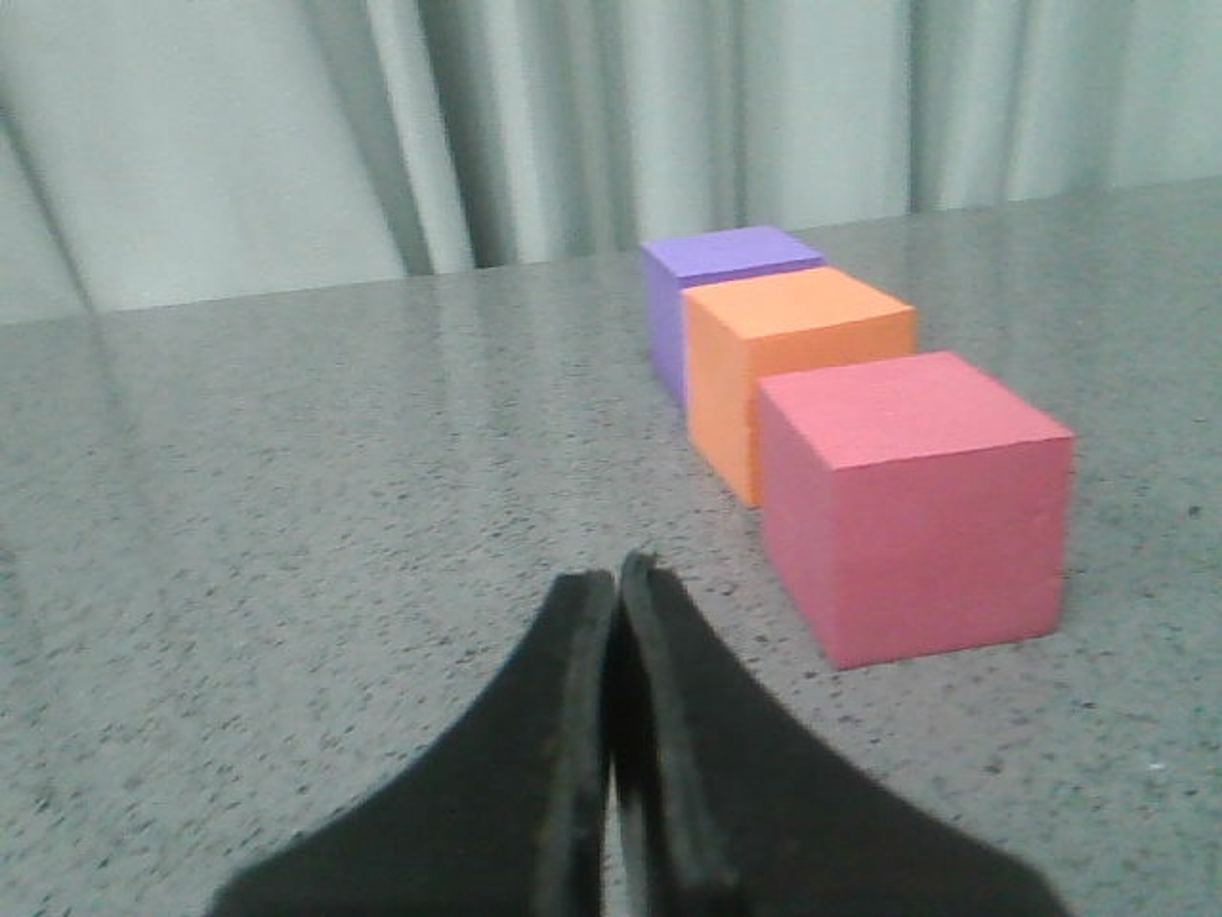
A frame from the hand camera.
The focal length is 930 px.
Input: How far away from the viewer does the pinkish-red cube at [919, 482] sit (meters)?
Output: I'd say 0.220m.
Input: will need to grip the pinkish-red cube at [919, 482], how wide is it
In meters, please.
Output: About 0.084m, judging by the image.
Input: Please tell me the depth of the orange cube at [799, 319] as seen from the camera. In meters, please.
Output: Maybe 0.301m.
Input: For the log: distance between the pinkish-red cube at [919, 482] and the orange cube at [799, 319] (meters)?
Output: Straight line: 0.094m.
